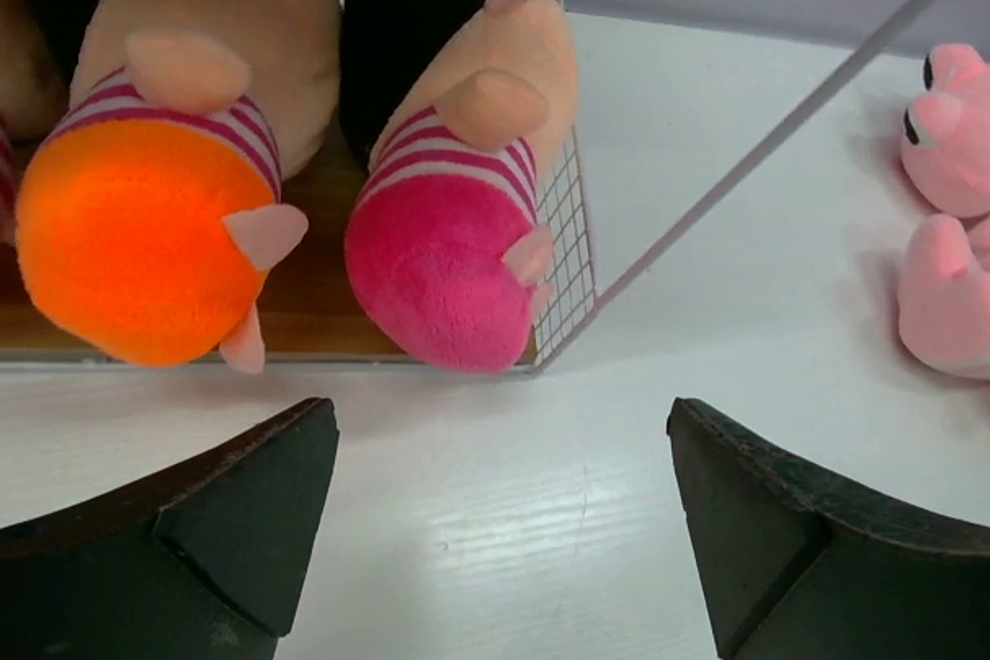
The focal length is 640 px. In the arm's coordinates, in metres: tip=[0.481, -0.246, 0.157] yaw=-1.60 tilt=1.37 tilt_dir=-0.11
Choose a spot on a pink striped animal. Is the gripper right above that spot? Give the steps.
Pink striped animal: at (971, 311)
Where the gripper would land: (402, 521)
Offset right in the picture ~ 0.297 m
Offset up in the picture ~ 0.120 m
Picture right, in the arm's axes = (cos(yaw), sin(yaw)) = (cos(-1.60), sin(-1.60)) = (-0.029, -1.000)
Picture up, in the arm's axes = (-sin(yaw), cos(yaw)) = (1.000, -0.029)
Move = offset right * picture right + offset up * picture up = 0.297 * (-0.029, -1.000) + 0.120 * (1.000, -0.029) = (0.111, -0.300) m
New position = tip + move = (0.481, -0.246) + (0.111, -0.300) = (0.592, -0.546) m
Length of the move = sqrt(0.111**2 + (-0.300)**2) = 0.320 m
Lined up (within 0.02 m)? 0.320 >= 0.02, so no
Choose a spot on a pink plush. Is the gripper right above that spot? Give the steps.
Pink plush: at (448, 245)
Where the gripper would land: (402, 521)
Offset right in the picture ~ -0.011 m (as if seen from straight overhead; perspective puts the point's pixel right of the landing spot)
Offset up in the picture ~ 0.059 m
Picture right, in the arm's axes = (cos(yaw), sin(yaw)) = (cos(-1.60), sin(-1.60)) = (-0.029, -1.000)
Picture up, in the arm's axes = (-sin(yaw), cos(yaw)) = (1.000, -0.029)
Move = offset right * picture right + offset up * picture up = -0.011 * (-0.029, -1.000) + 0.059 * (1.000, -0.029) = (0.059, 0.009) m
New position = tip + move = (0.481, -0.246) + (0.059, 0.009) = (0.540, -0.237) m
Length of the move = sqrt(0.059**2 + 0.009**2) = 0.060 m
Lined up (within 0.02 m)? 0.060 >= 0.02, so no
